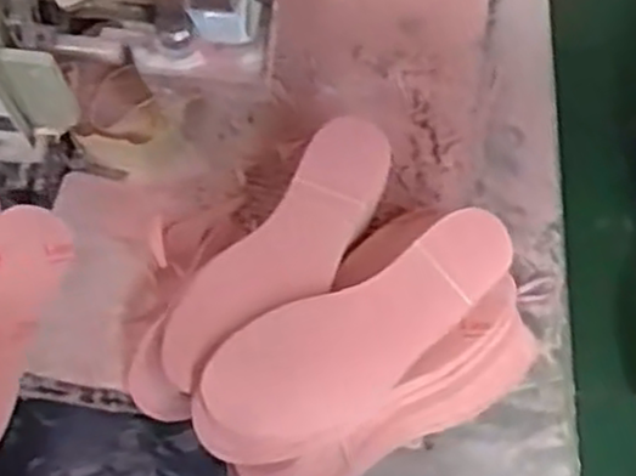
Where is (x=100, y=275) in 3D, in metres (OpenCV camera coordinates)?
(-0.152, 0.026, 0.639)

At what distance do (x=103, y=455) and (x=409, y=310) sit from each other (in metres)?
0.23

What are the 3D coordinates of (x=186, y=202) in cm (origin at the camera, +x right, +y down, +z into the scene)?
(-9.6, -2.6, 66.4)

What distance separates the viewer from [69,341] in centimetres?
62.0

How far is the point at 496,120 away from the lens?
27.80 inches

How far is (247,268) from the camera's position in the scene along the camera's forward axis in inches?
22.38

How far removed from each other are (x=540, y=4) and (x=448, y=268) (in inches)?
12.58

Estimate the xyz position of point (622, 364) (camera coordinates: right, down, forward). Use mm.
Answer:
(226, 95, 666)

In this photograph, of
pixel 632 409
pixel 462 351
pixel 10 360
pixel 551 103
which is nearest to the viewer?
pixel 10 360

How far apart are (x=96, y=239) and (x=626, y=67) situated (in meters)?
0.45

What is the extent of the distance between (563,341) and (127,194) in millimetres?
336

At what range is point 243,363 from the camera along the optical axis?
53.8 cm

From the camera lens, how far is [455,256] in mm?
557

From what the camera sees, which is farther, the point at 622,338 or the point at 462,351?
the point at 622,338

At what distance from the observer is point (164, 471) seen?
1.964 ft

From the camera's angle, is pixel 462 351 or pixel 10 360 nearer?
pixel 10 360

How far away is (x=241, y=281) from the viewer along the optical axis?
0.56 m

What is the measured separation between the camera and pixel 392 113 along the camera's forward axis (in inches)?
26.98

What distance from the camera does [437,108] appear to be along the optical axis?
2.256 feet

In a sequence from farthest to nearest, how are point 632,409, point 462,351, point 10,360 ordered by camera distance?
1. point 632,409
2. point 462,351
3. point 10,360

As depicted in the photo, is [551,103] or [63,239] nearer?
[63,239]

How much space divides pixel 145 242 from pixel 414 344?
0.707 ft
